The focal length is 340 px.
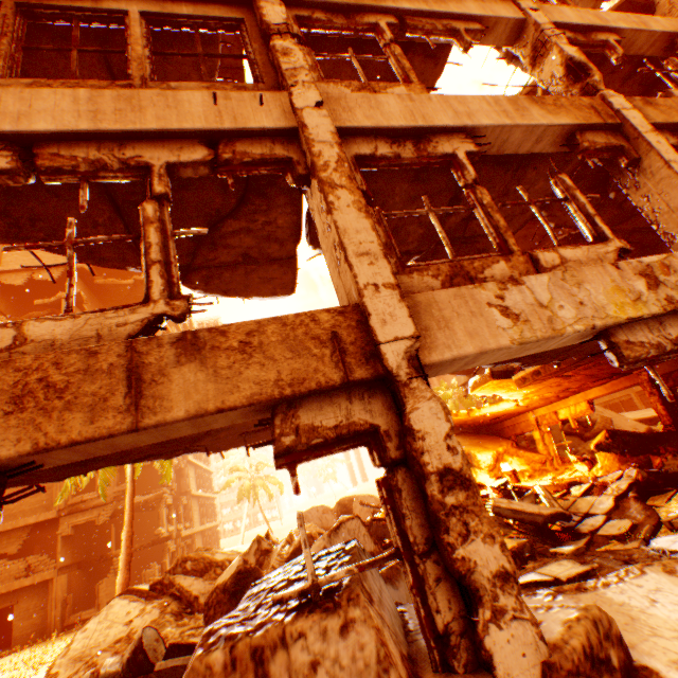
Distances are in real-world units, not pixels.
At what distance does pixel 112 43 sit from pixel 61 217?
3.09 meters

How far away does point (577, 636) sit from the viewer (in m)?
2.08

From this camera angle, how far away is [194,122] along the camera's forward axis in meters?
3.58

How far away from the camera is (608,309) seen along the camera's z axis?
134 inches

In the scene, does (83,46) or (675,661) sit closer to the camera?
(675,661)

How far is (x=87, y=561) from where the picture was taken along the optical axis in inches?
845

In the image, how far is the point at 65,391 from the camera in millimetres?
2242

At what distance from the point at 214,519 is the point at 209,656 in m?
46.7

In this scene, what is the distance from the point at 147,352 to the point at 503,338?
9.56 feet

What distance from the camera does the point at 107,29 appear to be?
5.01m

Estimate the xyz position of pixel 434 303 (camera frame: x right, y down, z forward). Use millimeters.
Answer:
(869, -322, 3072)

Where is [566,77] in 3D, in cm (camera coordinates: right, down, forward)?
(389, -447, 580)

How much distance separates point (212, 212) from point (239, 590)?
241 inches

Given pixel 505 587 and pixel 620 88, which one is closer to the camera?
pixel 505 587

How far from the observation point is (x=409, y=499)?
2.40m

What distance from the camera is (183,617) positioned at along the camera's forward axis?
6504mm

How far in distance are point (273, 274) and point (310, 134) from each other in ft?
10.4

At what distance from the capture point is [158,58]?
548cm

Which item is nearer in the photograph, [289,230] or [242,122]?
[242,122]

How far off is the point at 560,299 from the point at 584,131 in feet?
11.5

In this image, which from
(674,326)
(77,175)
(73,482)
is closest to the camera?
(77,175)

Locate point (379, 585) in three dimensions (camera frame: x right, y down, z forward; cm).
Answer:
(32, 191, 263)

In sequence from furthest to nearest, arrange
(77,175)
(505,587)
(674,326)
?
(674,326) > (77,175) > (505,587)
